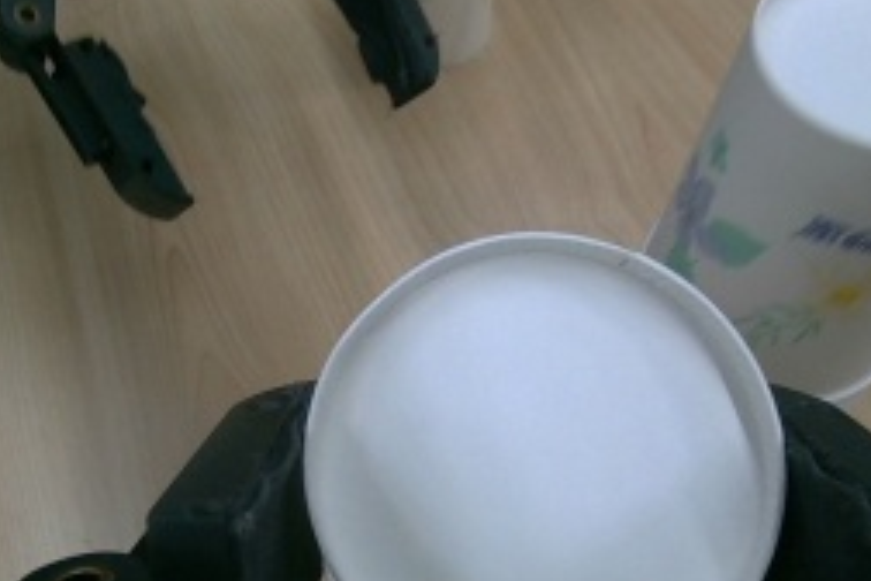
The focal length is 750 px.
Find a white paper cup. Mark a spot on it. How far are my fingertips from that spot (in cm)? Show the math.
Where the fingertips would meet: at (524, 440), depth ≈ 11.2 cm
White paper cup: at (544, 437), depth ≈ 8.7 cm
Ahead = object depth - fingertip depth = 8.7 - 11.2 = -2.5 cm
Right of the fingertips ≈ 0.0 cm
Down from the fingertips ≈ -0.2 cm
Distance = √(ahead² + right² + down²) = √((-2.5)² + 0.0² + (-0.2)²) = 2.5 cm
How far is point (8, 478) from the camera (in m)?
0.303
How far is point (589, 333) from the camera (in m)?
0.089
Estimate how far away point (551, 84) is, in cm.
36.7
